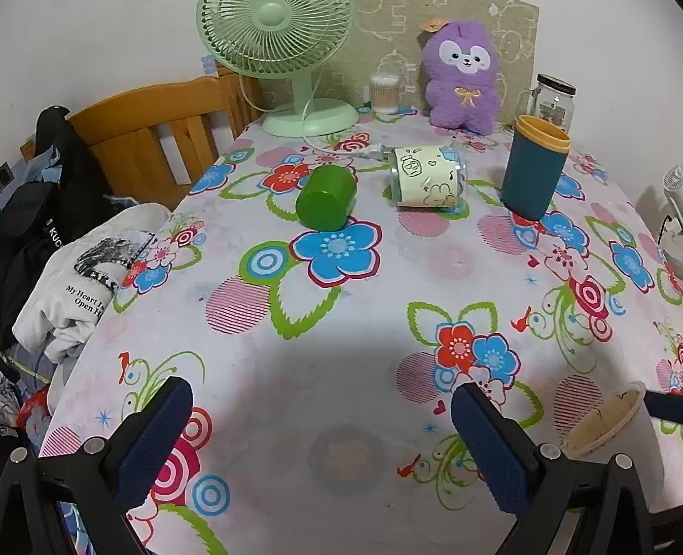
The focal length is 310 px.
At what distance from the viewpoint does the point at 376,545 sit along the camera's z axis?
12.7 cm

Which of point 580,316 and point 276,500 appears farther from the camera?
point 580,316

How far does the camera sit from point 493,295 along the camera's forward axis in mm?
244

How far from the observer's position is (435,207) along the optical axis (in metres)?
0.326

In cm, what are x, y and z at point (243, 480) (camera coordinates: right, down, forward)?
(-5.8, 12.5, 15.5)

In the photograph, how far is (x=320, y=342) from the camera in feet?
0.732

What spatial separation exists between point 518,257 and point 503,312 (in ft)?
0.249

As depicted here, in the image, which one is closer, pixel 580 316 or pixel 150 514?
pixel 150 514

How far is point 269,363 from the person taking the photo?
212 millimetres

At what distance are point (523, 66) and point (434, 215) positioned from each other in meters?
0.463

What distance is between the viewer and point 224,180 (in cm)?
39.2

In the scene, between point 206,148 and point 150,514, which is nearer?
point 150,514

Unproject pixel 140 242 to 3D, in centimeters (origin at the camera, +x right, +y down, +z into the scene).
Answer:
(-36.4, -6.9, 48.2)

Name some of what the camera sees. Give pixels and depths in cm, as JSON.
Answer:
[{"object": "green fan", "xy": [279, 29], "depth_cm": 30.5}, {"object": "teal tumbler", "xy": [537, 168], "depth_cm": 26.6}, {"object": "green cup", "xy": [327, 197], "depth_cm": 27.3}, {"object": "cream printed jar", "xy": [426, 177], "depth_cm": 27.9}]

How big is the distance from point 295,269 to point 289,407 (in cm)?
12.4

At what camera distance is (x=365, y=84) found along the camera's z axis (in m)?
0.539

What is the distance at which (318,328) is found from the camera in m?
0.232

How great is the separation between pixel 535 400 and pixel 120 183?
1040mm
